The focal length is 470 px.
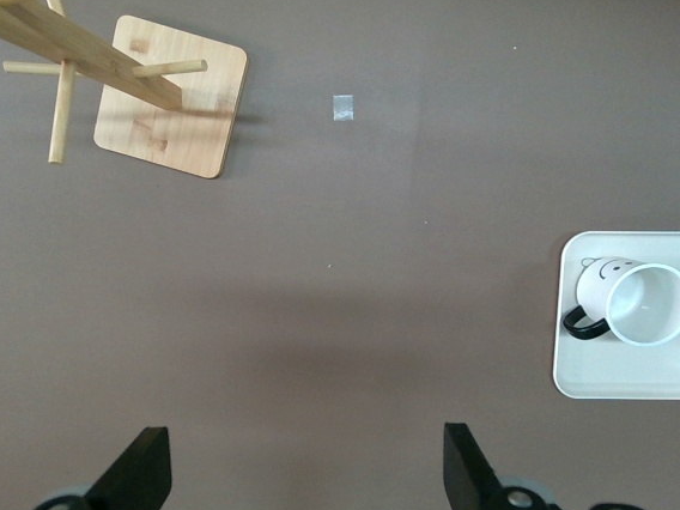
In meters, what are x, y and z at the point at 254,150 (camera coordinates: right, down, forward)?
(-0.106, -0.129, 0.574)

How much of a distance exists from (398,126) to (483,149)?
0.353 ft

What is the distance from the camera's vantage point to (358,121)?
0.567m

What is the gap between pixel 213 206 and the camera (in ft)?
1.919

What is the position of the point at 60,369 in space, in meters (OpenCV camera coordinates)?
(-0.378, 0.155, 0.620)

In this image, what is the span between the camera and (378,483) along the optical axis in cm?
63.2

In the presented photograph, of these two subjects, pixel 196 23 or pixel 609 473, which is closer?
pixel 196 23

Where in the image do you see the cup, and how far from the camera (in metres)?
(647, 304), 0.567 metres

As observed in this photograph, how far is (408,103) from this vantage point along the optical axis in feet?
1.845

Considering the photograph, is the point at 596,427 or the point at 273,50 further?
the point at 596,427

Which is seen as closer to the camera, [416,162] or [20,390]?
[416,162]

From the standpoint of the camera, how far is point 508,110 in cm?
56.1

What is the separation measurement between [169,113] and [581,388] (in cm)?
63.1

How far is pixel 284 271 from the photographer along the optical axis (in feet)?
1.950

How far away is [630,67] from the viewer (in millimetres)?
550

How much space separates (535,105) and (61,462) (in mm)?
786

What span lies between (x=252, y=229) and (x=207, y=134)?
0.415 ft

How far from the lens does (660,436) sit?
0.614 metres
